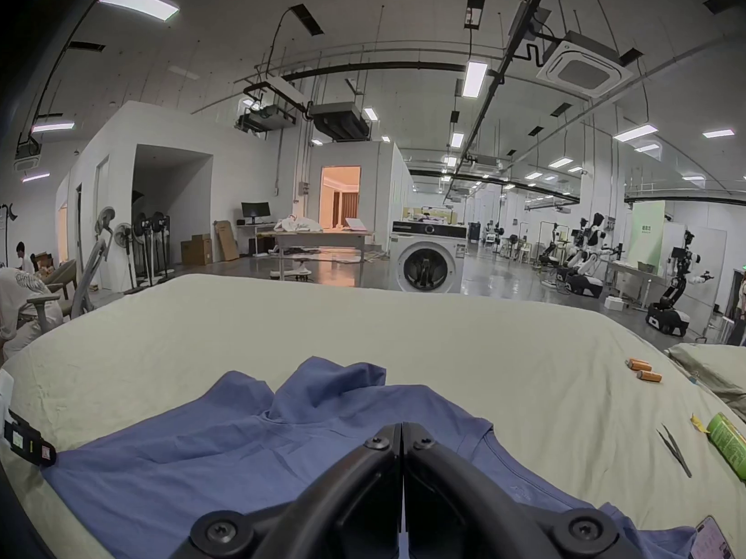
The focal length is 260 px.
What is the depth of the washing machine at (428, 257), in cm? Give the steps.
True span ≈ 58.5 cm
Opposite edges: (389, 254), (464, 260)
Apparent span = √((464 − 389)² + (260 − 254)²) = 75 px
Distance = focal length × true span ÷ apparent span = 260 × 58.5 ÷ 75 = 202.8 cm
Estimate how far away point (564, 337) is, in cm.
63.3
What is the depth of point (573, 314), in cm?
86.1
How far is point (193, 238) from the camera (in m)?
3.992
